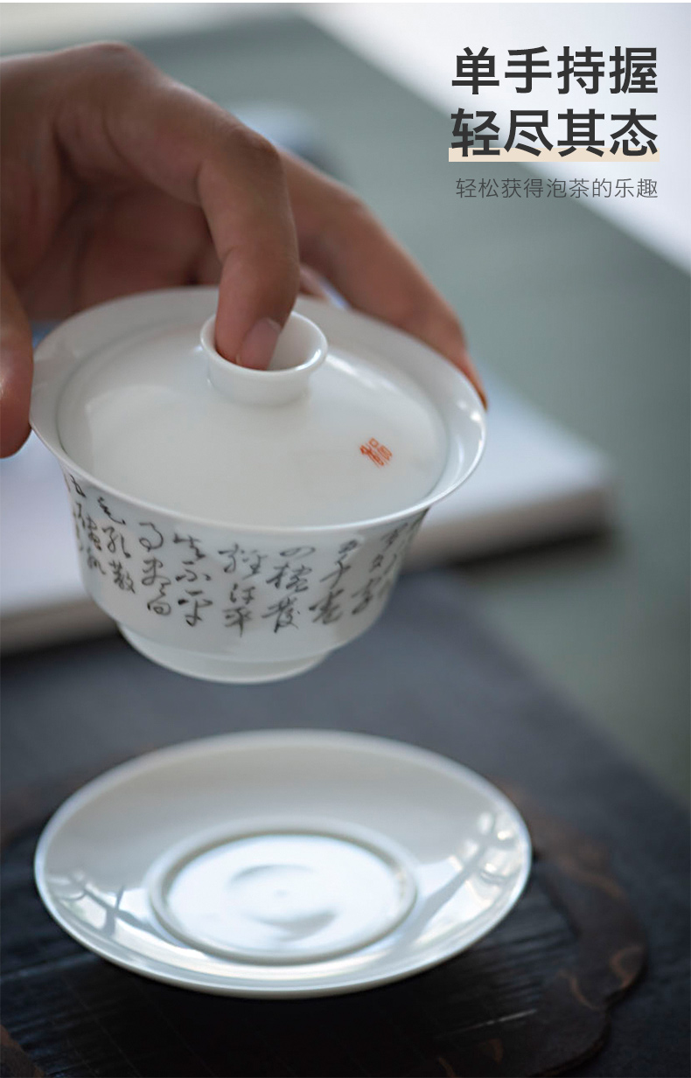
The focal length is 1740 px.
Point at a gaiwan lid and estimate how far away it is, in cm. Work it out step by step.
Position in the image: (251, 426)
Edge pixels: (60, 403), (445, 452)
Span in the image = √((445 - 60)² + (452 - 403)²) = 388 px
Actual span ≈ 8.0 cm
Depth = focal length × actual span / span in the image = 1740 × 8.0 / 388 = 35.9 cm
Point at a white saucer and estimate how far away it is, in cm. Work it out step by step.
Position in the image: (282, 864)
Edge pixels: (36, 872), (527, 855)
Span in the image = √((527 - 36)² + (872 - 855)²) = 491 px
Actual span ≈ 11.9 cm
Depth = focal length × actual span / span in the image = 1740 × 11.9 / 491 = 42.2 cm
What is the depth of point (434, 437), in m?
0.376
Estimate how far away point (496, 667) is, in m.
0.535
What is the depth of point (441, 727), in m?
0.506
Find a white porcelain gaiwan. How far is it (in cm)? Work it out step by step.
Position in the image: (248, 476)
Edge pixels: (47, 447), (462, 482)
Span in the image = √((462 - 47)² + (482 - 447)²) = 416 px
Actual span ≈ 8.7 cm
Depth = focal length × actual span / span in the image = 1740 × 8.7 / 416 = 36.4 cm
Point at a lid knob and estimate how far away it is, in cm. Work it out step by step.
Position in the image: (281, 368)
Edge pixels: (209, 379), (327, 350)
Span in the image = √((327 - 209)² + (379 - 350)²) = 122 px
Actual span ≈ 2.5 cm
Depth = focal length × actual span / span in the image = 1740 × 2.5 / 122 = 35.7 cm
